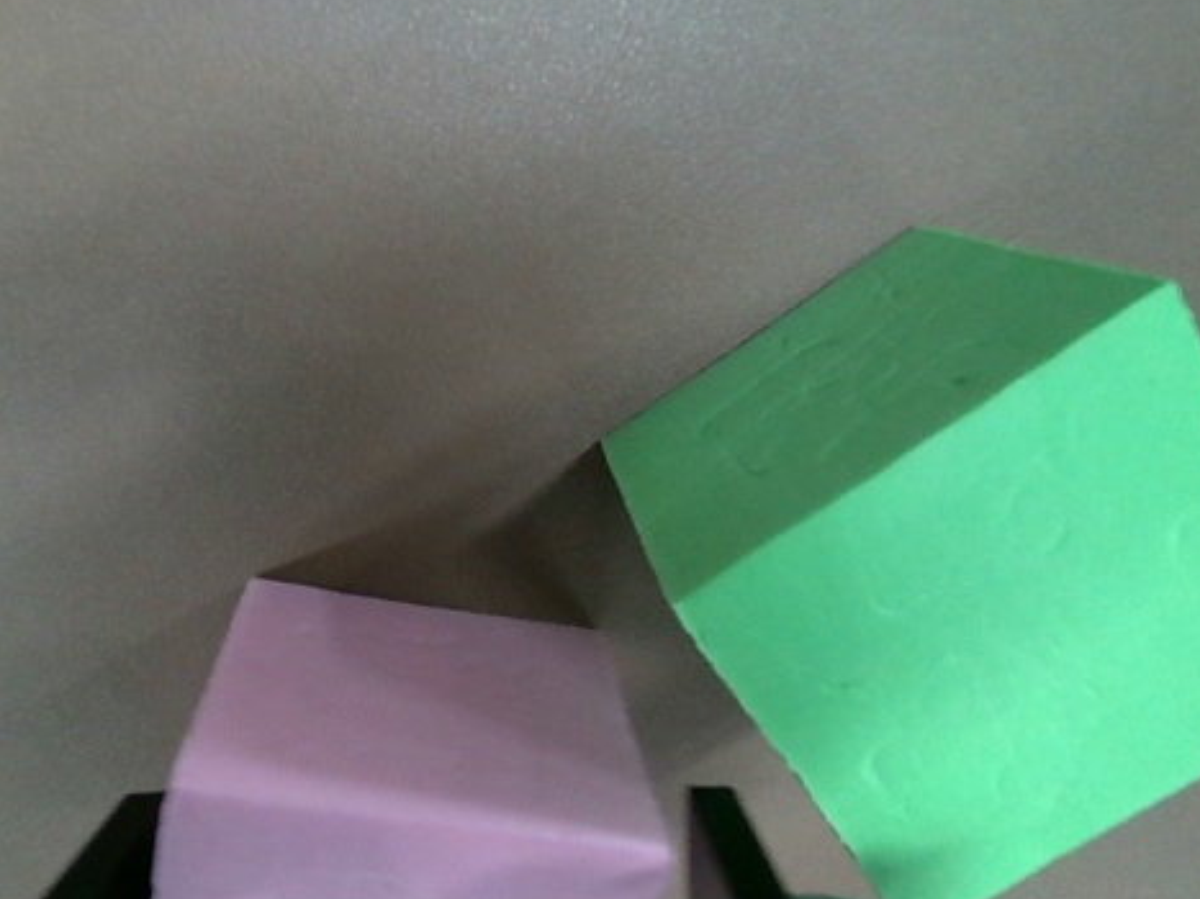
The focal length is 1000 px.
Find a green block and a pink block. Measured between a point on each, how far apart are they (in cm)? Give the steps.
Green block: pixel (962, 530), depth ≈ 10.6 cm
Pink block: pixel (414, 851), depth ≈ 11.8 cm
Difference across the image ≈ 7.1 cm
Depth difference = 11.8 - 10.6 = 1.2 cm
Straight-line distance = √(difference across the image² + depth difference²) = √(7.1² + 1.2²) = 7.2 cm
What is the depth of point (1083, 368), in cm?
10.1
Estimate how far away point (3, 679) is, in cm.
17.2
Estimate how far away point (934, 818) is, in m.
0.117
